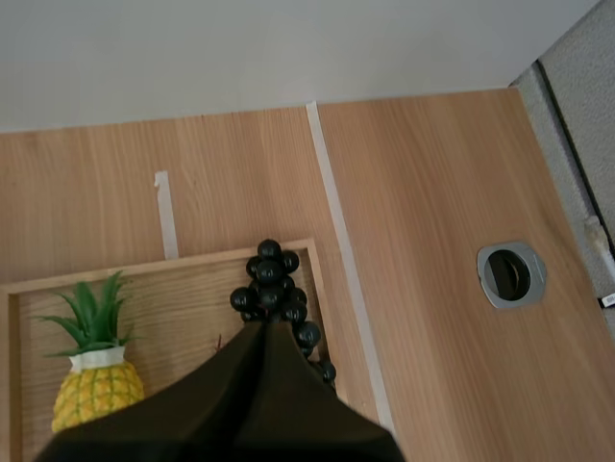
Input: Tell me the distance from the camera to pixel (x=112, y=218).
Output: About 13.6in.
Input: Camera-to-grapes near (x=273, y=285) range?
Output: About 12.2in.
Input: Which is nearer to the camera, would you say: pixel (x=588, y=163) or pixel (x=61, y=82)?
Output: Pixel (x=61, y=82).
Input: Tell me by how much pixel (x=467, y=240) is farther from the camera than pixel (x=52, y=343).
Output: About 3.9in.
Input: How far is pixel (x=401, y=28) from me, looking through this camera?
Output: About 12.9in.
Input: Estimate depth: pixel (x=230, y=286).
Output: About 13.4in.
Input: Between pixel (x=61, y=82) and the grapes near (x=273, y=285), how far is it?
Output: About 9.5in.
